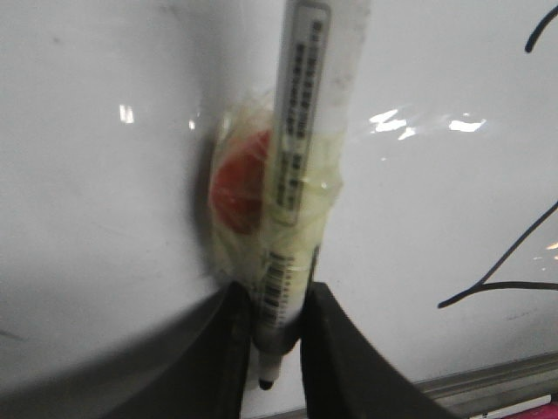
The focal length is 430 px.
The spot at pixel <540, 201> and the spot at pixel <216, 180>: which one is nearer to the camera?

The spot at pixel <216, 180>

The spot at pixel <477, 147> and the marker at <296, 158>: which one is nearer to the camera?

The marker at <296, 158>

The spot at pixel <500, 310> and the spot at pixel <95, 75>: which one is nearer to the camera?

The spot at pixel <95, 75>

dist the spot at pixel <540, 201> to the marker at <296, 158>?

12.3 cm

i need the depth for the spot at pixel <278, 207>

9.0 cm

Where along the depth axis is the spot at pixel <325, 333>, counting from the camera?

8.7 cm

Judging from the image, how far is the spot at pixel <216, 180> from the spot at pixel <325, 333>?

4.0 cm

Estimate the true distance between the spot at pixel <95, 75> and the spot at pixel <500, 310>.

16.5 cm

